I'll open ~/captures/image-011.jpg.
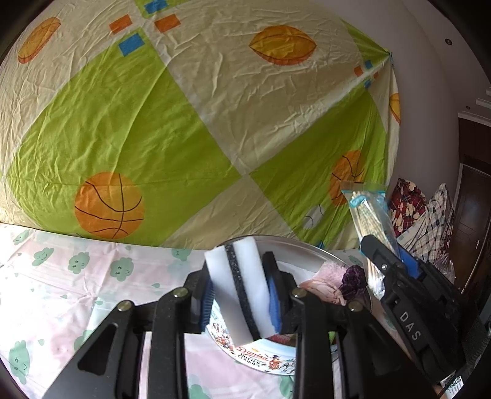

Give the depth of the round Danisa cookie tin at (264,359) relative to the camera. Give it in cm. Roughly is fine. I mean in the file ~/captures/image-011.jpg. Roughly 15 centimetres.
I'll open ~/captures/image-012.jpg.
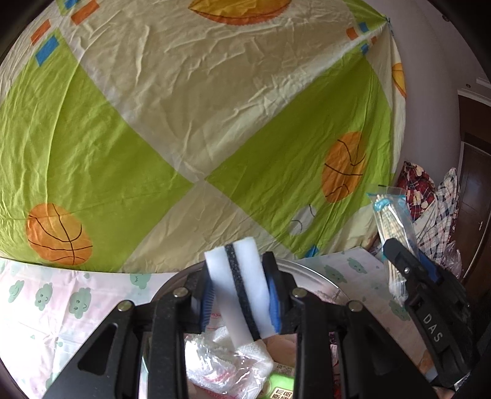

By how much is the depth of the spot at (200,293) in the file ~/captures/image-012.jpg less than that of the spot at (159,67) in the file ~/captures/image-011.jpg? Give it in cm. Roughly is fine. 14 centimetres.
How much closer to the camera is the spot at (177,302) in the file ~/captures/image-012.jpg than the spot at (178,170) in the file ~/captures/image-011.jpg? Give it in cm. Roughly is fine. 23 centimetres.
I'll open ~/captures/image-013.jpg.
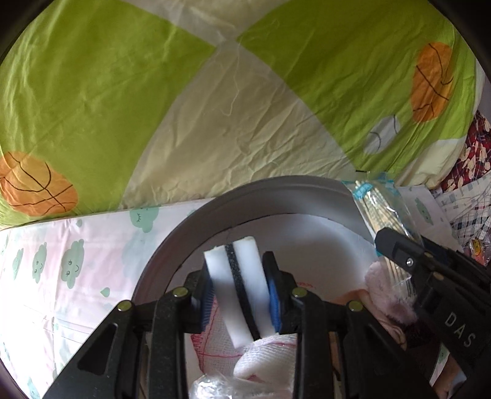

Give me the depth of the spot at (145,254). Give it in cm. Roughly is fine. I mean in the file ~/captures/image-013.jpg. Roughly 18 centimetres.
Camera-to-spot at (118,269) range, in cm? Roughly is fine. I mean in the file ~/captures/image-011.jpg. Roughly 26 centimetres.
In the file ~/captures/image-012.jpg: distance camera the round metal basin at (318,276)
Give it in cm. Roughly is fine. Roughly 27 centimetres.
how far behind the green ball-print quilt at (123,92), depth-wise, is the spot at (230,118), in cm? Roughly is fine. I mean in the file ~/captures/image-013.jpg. Roughly 6 centimetres.
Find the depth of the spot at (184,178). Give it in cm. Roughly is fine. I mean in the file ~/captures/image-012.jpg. Roughly 24 centimetres.
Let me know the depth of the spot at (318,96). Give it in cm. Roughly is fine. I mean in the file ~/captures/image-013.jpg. Roughly 15 centimetres.
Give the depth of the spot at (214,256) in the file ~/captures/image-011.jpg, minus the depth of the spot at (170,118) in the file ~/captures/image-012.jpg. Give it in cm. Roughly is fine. -10 centimetres.
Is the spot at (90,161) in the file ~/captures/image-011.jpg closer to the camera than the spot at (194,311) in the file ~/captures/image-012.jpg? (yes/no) No.
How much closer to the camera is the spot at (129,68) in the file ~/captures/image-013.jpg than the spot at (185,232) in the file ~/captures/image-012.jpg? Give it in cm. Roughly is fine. 22 centimetres.
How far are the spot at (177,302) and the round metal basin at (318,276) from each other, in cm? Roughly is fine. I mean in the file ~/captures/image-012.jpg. Roughly 26 centimetres.
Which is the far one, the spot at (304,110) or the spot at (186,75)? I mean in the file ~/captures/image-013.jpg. The spot at (304,110).
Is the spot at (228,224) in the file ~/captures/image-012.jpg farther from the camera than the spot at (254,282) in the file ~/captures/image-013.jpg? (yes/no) Yes.
